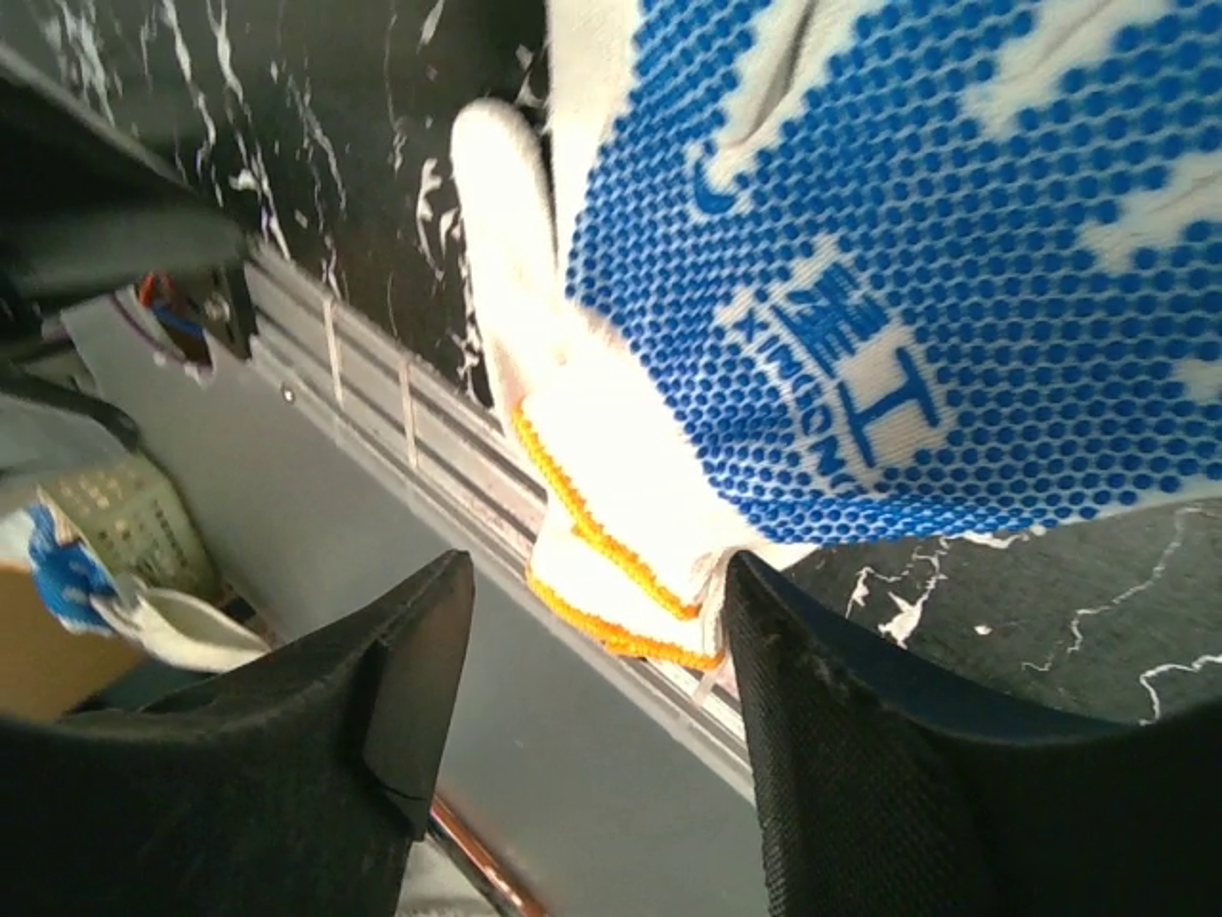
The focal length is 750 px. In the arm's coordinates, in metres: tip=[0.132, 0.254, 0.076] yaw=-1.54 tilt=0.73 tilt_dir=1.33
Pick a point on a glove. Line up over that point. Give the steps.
Glove: at (892, 249)
Going straight down, the gripper lands at: (713, 471)
Gap right in the picture ≈ 0.023 m
Gap up in the picture ≈ 0.056 m
Picture right, in the arm's axes = (cos(yaw), sin(yaw)) = (cos(-1.54), sin(-1.54)) = (0.031, -1.000)
Picture up, in the arm's axes = (-sin(yaw), cos(yaw)) = (1.000, 0.031)
Move = gap right · picture right + gap up · picture up = 0.023 · (0.031, -1.000) + 0.056 · (1.000, 0.031) = (0.057, -0.021) m
New position = tip + move = (0.132, 0.254) + (0.057, -0.021) = (0.189, 0.233) m
Length of the move = √(0.057² + (-0.021)²) = 0.061 m
Lined up to begin with (within 0.02 m)? 0.061 ≥ 0.02, so no
